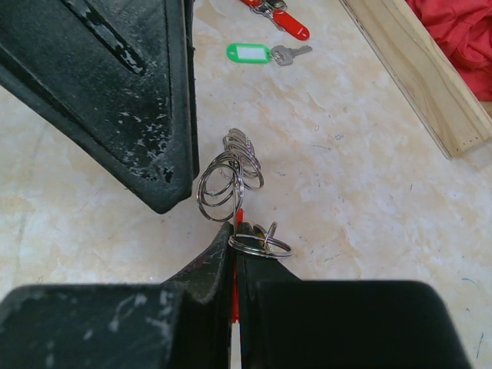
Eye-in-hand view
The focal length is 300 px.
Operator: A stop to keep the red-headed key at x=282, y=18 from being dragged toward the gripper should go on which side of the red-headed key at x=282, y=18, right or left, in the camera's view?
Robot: left
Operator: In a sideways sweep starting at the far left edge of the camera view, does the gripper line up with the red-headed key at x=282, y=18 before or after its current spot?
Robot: after
